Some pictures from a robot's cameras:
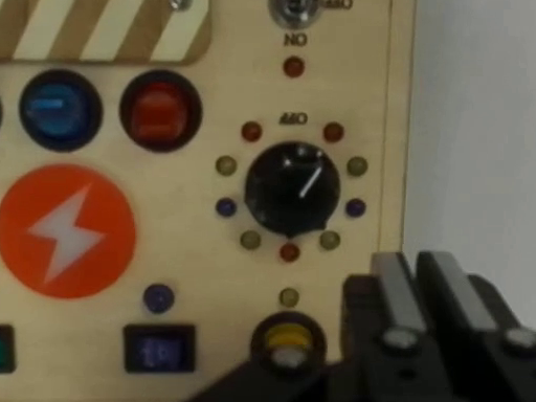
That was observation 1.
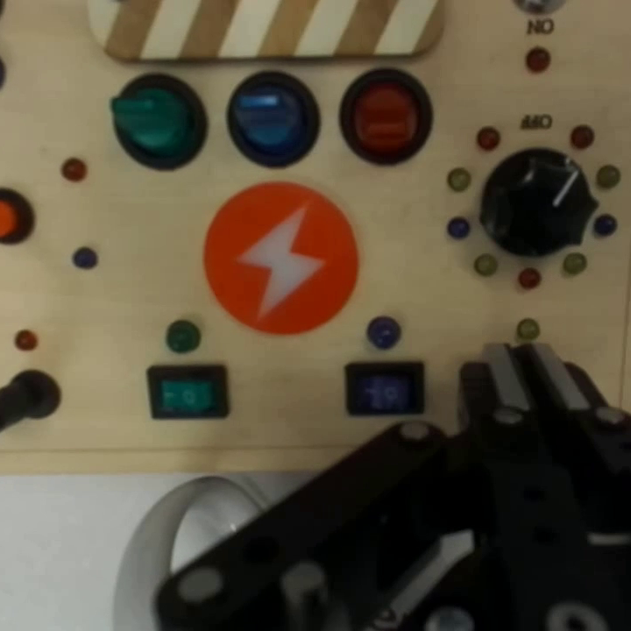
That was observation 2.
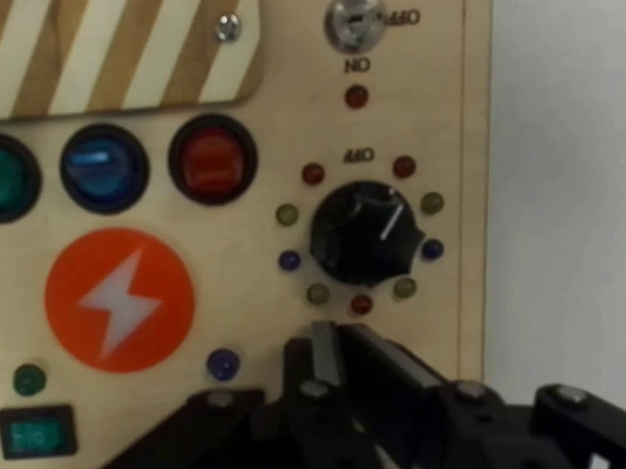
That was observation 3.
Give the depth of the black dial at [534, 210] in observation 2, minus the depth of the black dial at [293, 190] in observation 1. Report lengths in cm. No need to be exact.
-6
